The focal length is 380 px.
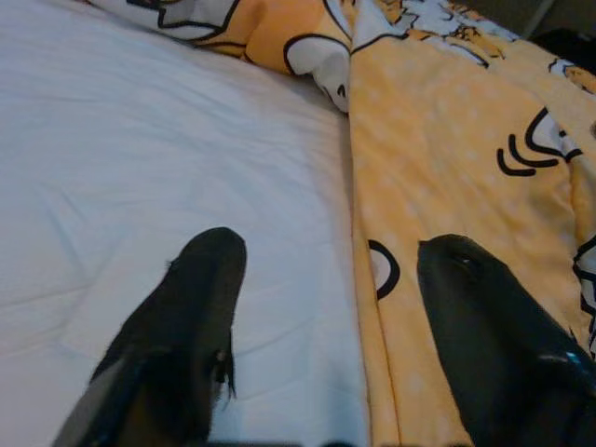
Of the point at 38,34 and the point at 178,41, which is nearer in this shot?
the point at 38,34

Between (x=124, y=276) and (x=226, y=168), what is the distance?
119mm

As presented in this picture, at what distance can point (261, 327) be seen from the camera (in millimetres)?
215

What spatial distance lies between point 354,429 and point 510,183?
24.1 centimetres

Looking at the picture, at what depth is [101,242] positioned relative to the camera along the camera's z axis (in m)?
0.224

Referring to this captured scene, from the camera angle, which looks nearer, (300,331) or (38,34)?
(300,331)

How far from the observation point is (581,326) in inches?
11.06

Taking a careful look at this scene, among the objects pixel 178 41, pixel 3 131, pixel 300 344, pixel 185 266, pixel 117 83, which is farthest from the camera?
pixel 178 41

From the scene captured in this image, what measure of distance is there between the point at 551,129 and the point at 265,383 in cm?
31.8

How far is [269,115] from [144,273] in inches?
8.20

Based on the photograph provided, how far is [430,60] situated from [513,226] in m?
0.184

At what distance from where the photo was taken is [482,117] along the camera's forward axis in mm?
345

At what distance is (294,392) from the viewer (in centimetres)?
19.6

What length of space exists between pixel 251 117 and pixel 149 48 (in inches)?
5.77

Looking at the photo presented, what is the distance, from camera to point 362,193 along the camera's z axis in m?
0.274

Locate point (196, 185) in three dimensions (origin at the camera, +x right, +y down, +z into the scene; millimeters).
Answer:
(-77, -27, 276)

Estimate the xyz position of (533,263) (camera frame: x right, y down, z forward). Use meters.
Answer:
(0.180, 0.031, 0.295)

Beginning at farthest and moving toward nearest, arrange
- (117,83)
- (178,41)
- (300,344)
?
(178,41), (117,83), (300,344)

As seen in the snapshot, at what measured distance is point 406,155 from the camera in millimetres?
293

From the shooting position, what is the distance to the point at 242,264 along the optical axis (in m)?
0.100

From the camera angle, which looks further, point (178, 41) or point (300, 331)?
point (178, 41)

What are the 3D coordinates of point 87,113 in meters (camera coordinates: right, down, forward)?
(-0.172, -0.089, 0.303)

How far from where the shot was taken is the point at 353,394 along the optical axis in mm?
207
